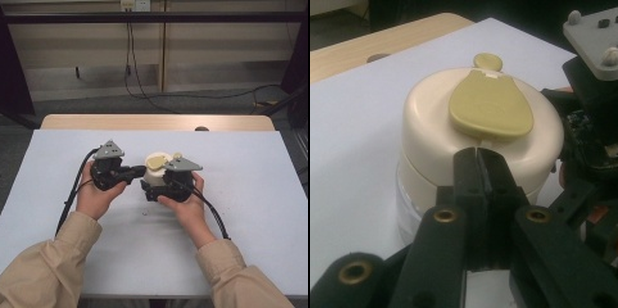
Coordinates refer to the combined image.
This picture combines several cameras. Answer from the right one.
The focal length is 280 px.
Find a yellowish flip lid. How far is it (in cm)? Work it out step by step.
Pixel: (491, 109)
Edges: (449, 105), (530, 105)
Span in the image = 530 - 449 = 81 px
Physical span ≈ 2.9 cm
Depth = focal length × physical span / span in the image = 280 × 2.9 / 81 = 10.0 cm
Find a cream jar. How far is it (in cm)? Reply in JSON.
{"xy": [433, 148], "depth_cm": 9.5}
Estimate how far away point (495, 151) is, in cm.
9.3
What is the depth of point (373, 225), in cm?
20.8
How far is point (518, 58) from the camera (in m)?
0.429
